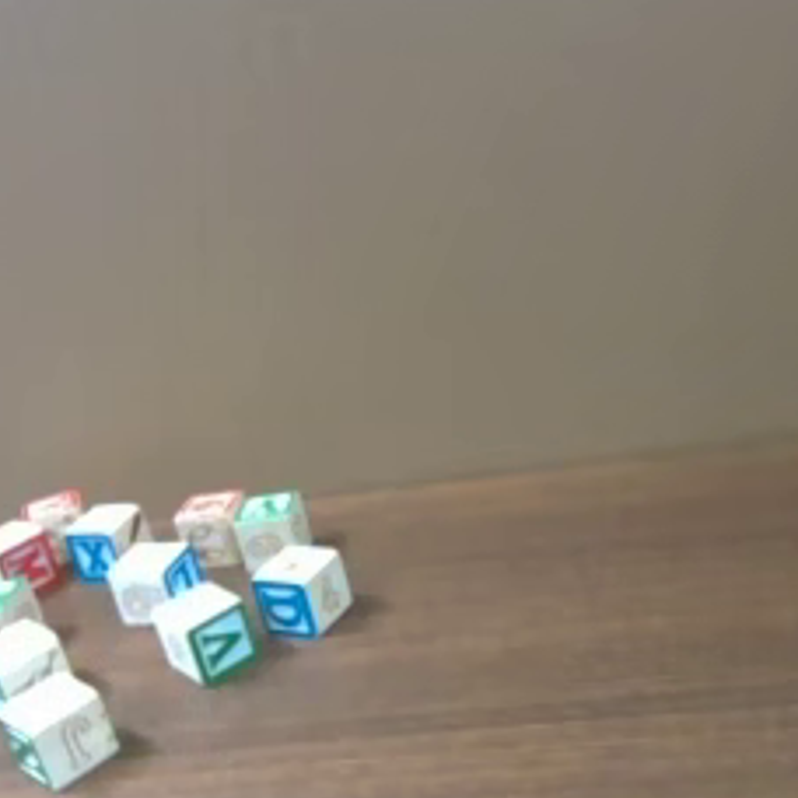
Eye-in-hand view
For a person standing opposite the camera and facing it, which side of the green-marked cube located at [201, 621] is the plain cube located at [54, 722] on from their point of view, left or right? Right.
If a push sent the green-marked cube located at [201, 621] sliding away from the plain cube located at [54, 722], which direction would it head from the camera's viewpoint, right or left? Right.
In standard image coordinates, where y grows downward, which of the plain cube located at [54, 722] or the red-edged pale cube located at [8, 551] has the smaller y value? The red-edged pale cube.
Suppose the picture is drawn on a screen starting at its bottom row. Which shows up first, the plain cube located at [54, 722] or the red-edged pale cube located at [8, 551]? The plain cube.
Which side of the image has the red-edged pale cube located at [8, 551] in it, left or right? Left.
